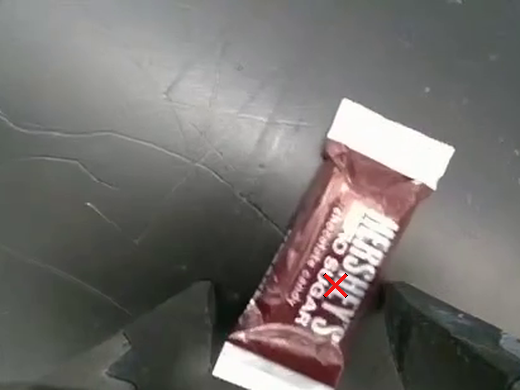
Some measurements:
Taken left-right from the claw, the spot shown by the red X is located 0.8 centimeters right.
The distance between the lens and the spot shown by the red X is 10.1 centimeters.
